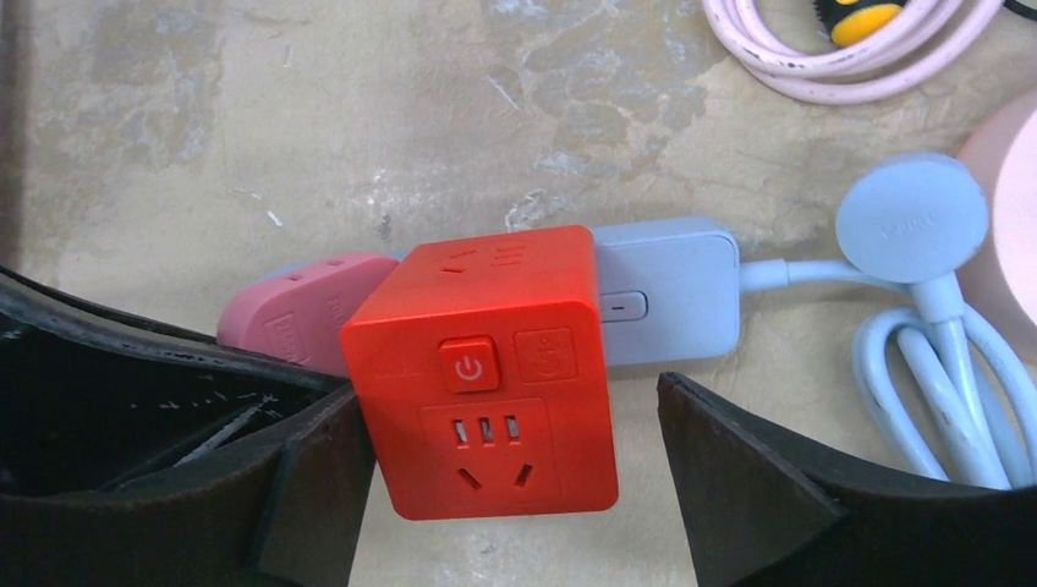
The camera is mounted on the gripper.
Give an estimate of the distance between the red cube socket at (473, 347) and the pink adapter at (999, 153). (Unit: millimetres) approx. 171 millimetres
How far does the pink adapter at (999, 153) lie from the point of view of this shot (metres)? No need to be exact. approx. 0.16 metres
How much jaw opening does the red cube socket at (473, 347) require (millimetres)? approx. 57 millimetres
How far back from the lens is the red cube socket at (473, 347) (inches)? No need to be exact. approx. 5 inches
